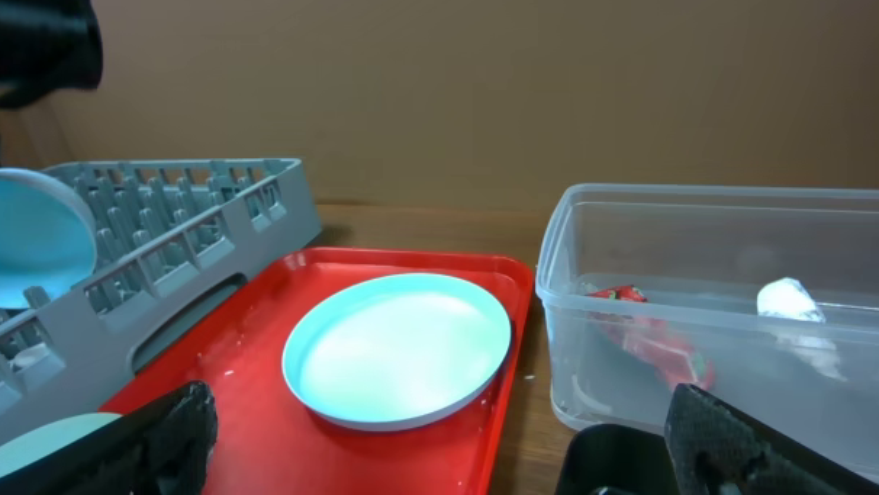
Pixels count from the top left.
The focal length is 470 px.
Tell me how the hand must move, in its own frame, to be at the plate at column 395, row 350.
0.040 metres to the left / 0.182 metres down / 0.245 metres forward
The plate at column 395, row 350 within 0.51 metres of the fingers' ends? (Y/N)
Y
